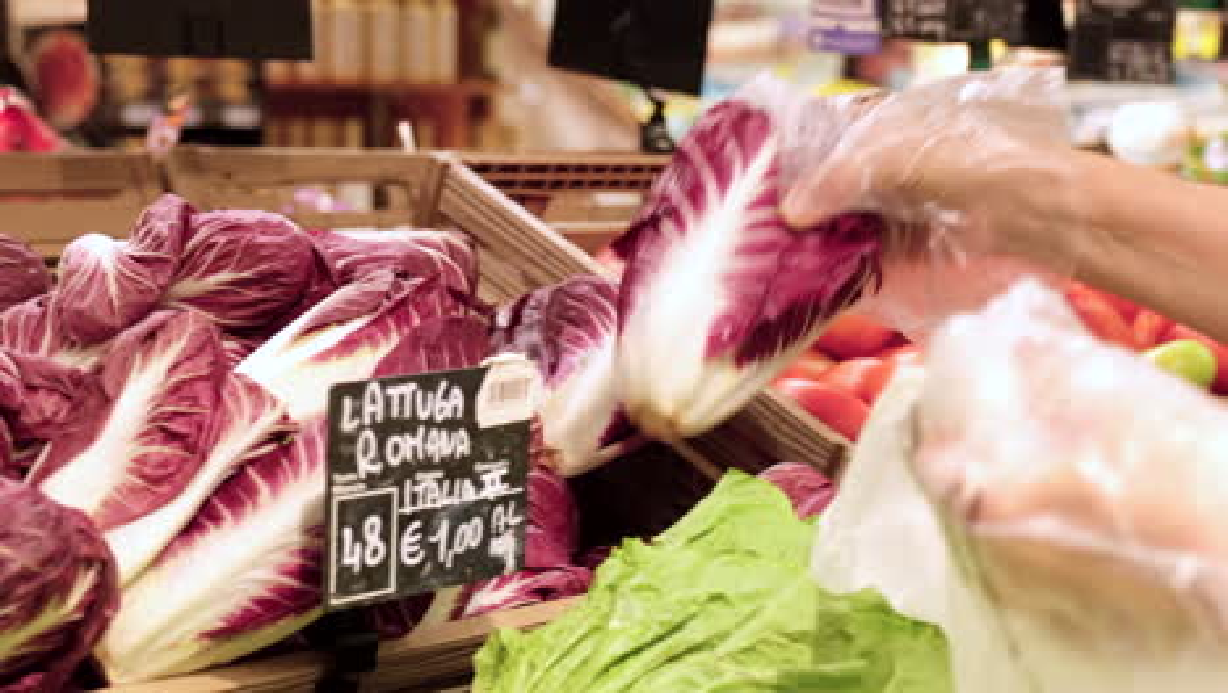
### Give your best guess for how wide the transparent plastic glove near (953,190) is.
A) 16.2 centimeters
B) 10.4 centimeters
A) 16.2 centimeters

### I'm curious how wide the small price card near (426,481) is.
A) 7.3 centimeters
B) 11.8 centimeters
B) 11.8 centimeters

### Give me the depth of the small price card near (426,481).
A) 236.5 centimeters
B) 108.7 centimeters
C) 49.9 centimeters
B) 108.7 centimeters

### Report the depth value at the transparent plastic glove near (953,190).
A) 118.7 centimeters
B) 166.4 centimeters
A) 118.7 centimeters

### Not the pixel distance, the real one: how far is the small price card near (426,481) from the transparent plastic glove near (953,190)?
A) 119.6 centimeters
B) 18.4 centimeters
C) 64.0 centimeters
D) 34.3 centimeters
D) 34.3 centimeters

